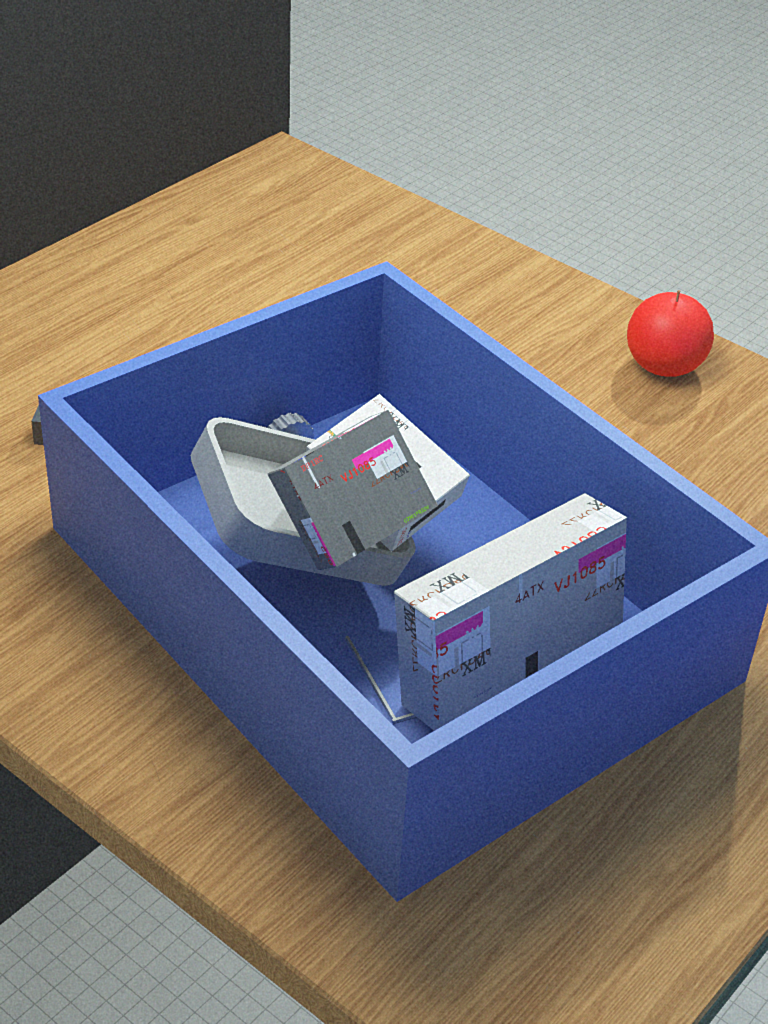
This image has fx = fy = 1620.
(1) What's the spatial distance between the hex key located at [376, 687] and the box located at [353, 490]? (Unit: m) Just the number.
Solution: 0.13
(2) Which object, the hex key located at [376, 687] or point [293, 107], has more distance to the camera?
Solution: point [293, 107]
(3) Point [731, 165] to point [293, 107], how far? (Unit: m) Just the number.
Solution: 0.94
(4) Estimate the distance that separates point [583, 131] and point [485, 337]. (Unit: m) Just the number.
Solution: 2.43
